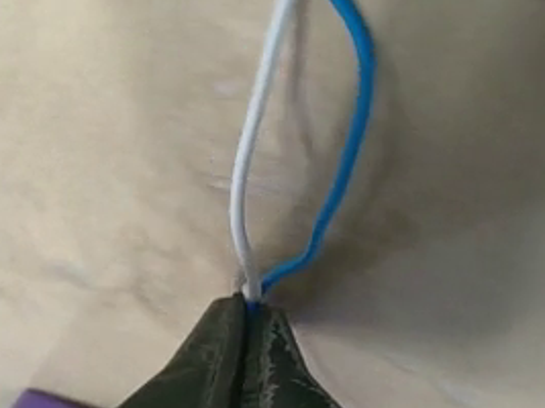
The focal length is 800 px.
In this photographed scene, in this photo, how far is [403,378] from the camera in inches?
5.98

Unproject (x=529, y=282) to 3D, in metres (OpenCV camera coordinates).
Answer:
(0.038, 0.012, 0.117)

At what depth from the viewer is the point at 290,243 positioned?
0.136 meters

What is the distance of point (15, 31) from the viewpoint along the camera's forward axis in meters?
0.127

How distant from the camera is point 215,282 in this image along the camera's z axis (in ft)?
0.514

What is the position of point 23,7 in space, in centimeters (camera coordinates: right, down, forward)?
(-3.8, -3.0, 12.2)

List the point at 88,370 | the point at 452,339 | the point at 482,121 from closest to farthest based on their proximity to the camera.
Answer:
the point at 482,121 → the point at 452,339 → the point at 88,370

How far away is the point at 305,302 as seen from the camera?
5.80 inches

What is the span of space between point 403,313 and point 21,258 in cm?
9.5

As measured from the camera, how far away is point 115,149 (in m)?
0.139

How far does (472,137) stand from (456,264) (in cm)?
2.7

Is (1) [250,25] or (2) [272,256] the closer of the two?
(1) [250,25]

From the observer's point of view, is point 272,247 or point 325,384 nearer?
point 325,384

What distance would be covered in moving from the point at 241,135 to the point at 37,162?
5.2 cm

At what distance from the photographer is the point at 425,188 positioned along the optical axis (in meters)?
0.112

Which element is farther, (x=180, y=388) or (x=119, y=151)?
(x=119, y=151)

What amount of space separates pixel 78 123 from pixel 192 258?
34mm

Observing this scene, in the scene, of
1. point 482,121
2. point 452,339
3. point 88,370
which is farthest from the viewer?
point 88,370

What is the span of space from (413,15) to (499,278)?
0.046 m

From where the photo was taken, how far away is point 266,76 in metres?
0.110

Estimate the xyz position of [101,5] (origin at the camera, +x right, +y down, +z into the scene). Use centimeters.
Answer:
(-2.5, -2.9, 11.4)

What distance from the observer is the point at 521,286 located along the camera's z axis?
118mm

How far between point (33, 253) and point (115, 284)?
22mm
